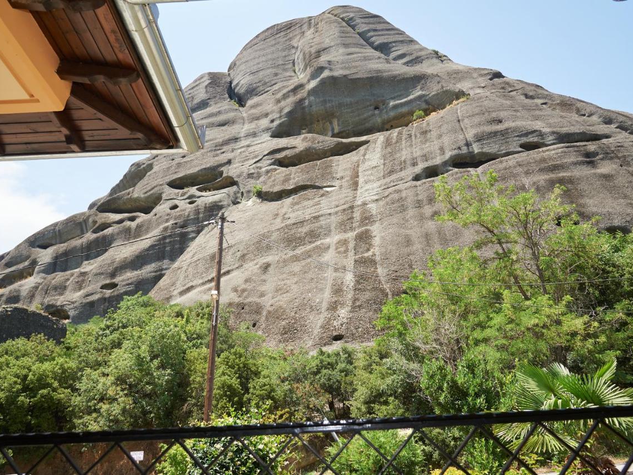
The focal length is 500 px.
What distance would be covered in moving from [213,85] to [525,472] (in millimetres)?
53562

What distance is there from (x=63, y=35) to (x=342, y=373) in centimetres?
1649

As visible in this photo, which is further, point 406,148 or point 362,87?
point 362,87

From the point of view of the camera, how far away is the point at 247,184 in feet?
119

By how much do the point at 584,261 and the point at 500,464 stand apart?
8.94 meters

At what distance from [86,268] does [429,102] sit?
2824 cm

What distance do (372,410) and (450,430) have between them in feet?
12.3

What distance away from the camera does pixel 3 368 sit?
1924cm

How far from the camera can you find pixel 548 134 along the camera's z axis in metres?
27.1

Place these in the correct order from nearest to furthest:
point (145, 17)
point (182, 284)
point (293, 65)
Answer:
point (145, 17) → point (182, 284) → point (293, 65)

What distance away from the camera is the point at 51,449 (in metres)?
2.00

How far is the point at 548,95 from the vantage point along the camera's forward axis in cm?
3302

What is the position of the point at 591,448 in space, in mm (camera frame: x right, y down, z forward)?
(5166, 3962, 9398)

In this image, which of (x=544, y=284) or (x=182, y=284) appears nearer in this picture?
(x=544, y=284)

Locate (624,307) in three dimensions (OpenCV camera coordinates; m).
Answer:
(9.47, 2.15, 15.40)

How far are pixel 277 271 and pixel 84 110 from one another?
22286 mm

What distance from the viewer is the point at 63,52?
364cm

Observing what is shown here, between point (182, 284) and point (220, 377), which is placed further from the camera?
point (182, 284)

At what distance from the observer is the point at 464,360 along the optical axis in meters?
13.1

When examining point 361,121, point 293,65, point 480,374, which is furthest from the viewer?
point 293,65

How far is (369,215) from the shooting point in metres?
27.0

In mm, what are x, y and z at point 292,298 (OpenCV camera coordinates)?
(-1151, 2952, 24202)

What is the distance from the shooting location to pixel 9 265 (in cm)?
4178
